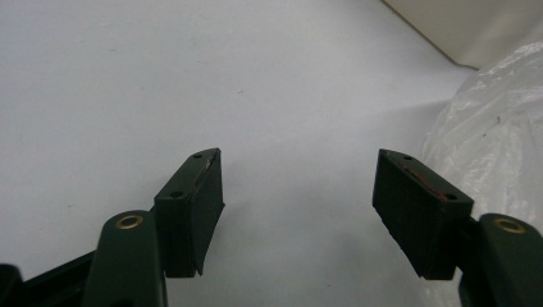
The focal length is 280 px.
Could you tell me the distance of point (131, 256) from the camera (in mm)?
54

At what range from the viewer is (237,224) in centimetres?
11.3

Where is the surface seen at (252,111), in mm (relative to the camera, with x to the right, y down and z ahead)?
(-10, -22, 148)

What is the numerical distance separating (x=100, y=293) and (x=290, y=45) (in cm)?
17.2

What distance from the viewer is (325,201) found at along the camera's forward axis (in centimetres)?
12.3

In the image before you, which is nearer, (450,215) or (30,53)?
(450,215)

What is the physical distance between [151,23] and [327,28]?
120 millimetres

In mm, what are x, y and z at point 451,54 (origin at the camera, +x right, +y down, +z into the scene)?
(124, -68, 190)

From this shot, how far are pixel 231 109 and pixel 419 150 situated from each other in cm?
9.9

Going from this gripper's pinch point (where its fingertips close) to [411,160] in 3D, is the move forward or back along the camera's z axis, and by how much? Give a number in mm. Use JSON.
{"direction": "back", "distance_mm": 24}

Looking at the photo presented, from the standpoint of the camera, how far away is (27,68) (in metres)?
0.148

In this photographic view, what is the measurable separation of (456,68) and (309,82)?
0.360 feet

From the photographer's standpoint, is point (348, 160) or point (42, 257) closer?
point (42, 257)

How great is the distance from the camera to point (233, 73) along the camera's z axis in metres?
0.163

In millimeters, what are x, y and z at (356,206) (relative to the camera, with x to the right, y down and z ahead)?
(38, 23, 123)

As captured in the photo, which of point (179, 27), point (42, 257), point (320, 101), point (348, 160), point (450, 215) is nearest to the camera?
point (450, 215)

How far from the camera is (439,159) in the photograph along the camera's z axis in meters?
0.126

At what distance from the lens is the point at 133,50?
16.5cm

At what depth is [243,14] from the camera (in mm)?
199

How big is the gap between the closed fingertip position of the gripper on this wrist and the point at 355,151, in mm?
43

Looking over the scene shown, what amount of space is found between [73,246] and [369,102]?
0.157m

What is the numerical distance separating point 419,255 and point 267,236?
5.6 cm

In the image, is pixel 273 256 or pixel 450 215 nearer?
pixel 450 215

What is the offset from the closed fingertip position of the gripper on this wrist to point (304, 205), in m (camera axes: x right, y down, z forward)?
(0.005, 0.015, 0.007)

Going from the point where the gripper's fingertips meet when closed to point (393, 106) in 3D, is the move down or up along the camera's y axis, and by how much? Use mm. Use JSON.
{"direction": "up", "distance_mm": 35}

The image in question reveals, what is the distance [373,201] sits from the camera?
0.118 m

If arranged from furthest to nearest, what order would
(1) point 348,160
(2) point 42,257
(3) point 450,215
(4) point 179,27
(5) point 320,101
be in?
(4) point 179,27 > (5) point 320,101 > (1) point 348,160 > (2) point 42,257 > (3) point 450,215
